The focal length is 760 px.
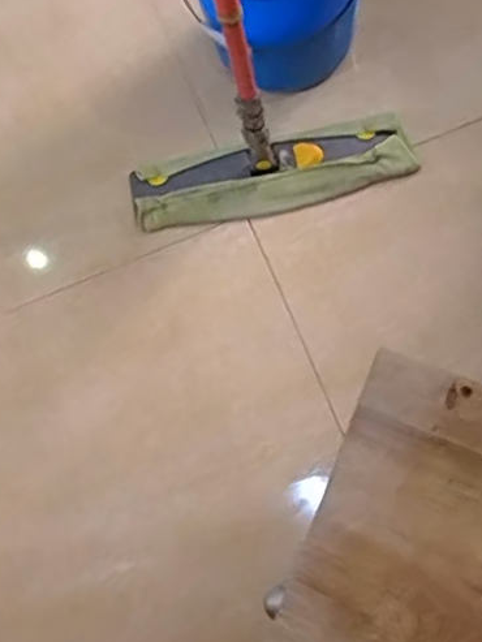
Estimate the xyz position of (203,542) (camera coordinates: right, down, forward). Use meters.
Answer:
(-0.046, 0.270, 0.941)

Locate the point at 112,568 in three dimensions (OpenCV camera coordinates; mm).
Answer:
(-156, 300, 935)

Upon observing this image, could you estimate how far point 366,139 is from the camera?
3.395 ft

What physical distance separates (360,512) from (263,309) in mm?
469

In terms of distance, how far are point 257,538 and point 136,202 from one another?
1.565 ft

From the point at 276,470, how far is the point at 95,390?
0.263 m

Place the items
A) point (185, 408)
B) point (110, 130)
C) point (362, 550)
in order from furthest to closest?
point (110, 130)
point (185, 408)
point (362, 550)

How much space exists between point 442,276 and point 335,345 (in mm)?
170

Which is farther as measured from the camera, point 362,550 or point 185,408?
point 185,408

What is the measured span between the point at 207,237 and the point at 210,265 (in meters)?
0.039

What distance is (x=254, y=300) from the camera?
3.345 ft

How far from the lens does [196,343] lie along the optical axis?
1.015 m

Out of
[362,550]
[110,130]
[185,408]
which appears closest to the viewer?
[362,550]

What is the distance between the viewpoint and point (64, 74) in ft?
3.857

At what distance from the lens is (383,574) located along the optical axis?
56.3cm

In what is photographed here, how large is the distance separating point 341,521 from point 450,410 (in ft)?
0.386

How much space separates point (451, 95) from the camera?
1044mm

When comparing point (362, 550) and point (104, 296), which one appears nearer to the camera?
point (362, 550)

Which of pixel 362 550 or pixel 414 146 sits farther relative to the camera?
pixel 414 146

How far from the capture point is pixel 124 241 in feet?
3.483

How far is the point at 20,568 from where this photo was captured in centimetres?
94.2

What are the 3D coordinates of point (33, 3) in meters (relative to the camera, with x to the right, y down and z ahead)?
(-0.345, -0.527, 1.222)

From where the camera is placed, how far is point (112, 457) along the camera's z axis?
98.4 centimetres
